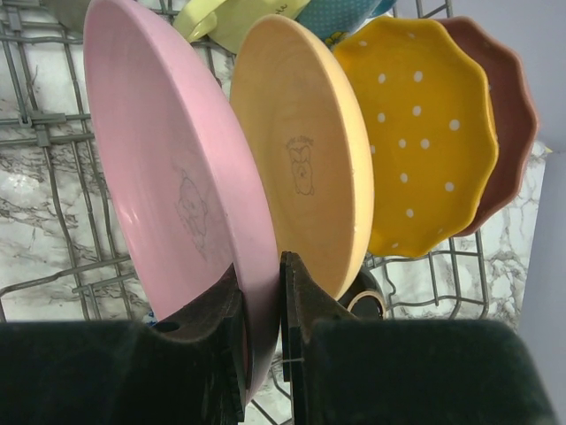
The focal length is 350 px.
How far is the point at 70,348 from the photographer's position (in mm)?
32

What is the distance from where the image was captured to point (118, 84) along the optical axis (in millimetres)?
192

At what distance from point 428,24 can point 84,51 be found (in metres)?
0.218

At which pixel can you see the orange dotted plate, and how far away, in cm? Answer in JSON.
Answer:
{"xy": [425, 133], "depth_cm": 26.8}

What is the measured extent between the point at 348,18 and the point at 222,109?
10.34 inches

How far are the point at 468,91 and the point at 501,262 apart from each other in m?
0.443

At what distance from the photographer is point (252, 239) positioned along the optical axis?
0.336 ft

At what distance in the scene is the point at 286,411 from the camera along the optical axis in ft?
1.205

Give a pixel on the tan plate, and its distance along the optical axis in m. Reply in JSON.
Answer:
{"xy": [305, 158], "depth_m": 0.248}

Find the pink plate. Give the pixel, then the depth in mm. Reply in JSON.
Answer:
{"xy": [167, 158], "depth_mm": 200}

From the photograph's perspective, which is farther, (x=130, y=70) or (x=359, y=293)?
(x=359, y=293)

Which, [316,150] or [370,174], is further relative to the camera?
[316,150]

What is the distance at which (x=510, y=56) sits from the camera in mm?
242

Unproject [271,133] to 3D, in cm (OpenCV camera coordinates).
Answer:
(-1.2, -6.8, 29.0)

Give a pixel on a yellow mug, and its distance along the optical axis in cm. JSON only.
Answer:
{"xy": [231, 19], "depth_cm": 28.2}

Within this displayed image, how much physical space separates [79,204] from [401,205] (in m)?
0.267

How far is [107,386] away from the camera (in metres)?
0.032

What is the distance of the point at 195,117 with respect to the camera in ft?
0.306

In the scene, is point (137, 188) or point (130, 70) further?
point (137, 188)

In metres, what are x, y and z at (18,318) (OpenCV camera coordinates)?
(-0.200, 0.077, 0.255)

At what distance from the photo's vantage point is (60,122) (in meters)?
0.263

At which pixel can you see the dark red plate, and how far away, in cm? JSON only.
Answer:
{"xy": [515, 107], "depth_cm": 24.4}
